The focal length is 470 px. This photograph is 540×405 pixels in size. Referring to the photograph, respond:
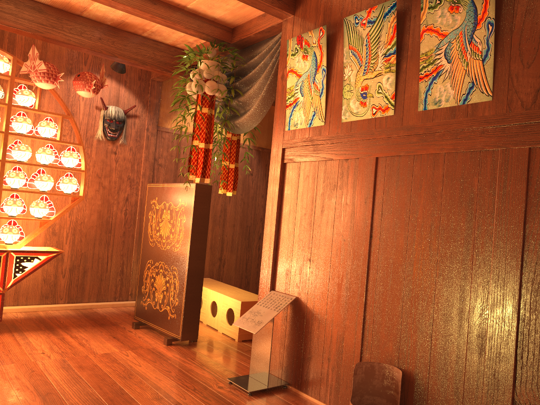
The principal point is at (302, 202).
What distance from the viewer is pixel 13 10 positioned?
11.4ft

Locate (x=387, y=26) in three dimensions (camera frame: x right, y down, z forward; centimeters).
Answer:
(45, -93, 245)

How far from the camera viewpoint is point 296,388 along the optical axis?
283 cm

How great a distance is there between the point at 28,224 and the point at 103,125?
118 cm

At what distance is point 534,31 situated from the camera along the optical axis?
190cm

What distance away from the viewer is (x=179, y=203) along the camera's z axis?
3.71 metres

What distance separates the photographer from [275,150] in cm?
316

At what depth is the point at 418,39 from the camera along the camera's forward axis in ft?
7.66

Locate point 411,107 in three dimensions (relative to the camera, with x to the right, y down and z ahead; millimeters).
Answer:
(543, -474, 2334)

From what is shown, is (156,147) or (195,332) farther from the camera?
(156,147)

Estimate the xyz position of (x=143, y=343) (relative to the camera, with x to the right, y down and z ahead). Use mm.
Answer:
(-1218, 1074, 3561)

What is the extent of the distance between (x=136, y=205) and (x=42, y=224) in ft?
3.84

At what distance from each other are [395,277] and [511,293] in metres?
0.59

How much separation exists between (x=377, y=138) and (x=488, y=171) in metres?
0.66

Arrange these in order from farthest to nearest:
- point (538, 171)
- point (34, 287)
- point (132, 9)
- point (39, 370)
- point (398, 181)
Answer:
point (34, 287) > point (132, 9) > point (39, 370) > point (398, 181) > point (538, 171)

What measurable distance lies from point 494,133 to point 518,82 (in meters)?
0.22

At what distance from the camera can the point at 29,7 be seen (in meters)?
3.54

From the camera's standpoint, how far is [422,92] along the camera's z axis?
228 centimetres

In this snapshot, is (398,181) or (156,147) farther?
(156,147)

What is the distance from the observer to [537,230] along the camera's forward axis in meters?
1.84

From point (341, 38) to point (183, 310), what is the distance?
2.25m

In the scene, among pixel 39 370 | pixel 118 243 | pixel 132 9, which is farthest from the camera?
pixel 118 243

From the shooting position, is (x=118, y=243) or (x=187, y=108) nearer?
(x=187, y=108)
